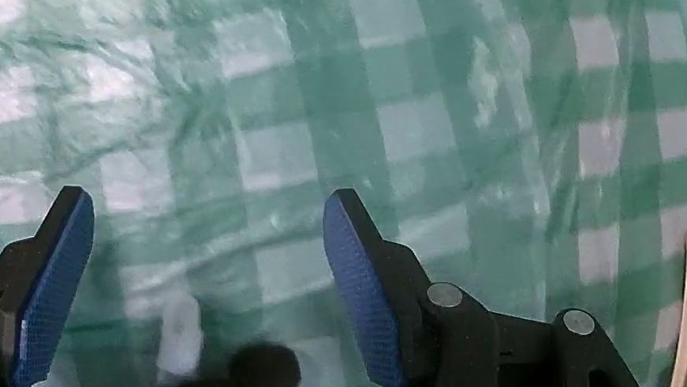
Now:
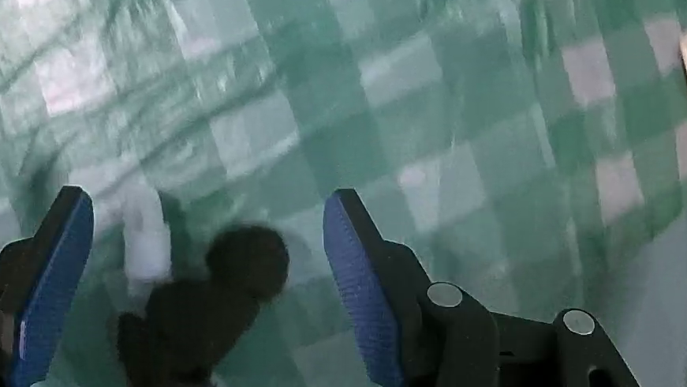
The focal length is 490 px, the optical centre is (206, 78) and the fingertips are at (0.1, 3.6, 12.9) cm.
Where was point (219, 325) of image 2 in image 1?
out of view
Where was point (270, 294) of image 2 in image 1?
out of view
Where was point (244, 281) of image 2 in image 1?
out of view
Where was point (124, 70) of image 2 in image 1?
[185, 187]
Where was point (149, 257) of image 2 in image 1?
[180, 355]
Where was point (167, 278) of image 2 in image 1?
[193, 375]
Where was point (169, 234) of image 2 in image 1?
[202, 339]
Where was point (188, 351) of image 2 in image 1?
out of view
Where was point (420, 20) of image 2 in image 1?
[464, 191]
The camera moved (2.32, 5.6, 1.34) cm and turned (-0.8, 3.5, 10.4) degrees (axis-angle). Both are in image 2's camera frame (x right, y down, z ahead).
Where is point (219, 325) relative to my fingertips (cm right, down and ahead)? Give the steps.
Same point in image 1: out of view, so can't triangulate
Estimated depth ≈ 17.0 cm
Right of the camera ≈ 0.5 cm
Down from the camera ≈ 9.4 cm
Offset = (right, down, depth) − fingertips = (0.5, 9.4, 17.0) − (0.1, 3.6, 12.9) = (0.4, 5.8, 4.1) cm
Is that point where the fingertips would close? no
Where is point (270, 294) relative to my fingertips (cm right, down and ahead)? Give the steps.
Same point in image 1: out of view, so can't triangulate
Estimated depth ≈ 17.7 cm
Right of the camera ≈ 2.5 cm
Down from the camera ≈ 8.4 cm
Offset = (right, down, depth) − fingertips = (2.5, 8.4, 17.7) − (0.1, 3.6, 12.9) = (2.4, 4.8, 4.8) cm
Is that point where the fingertips would close? no
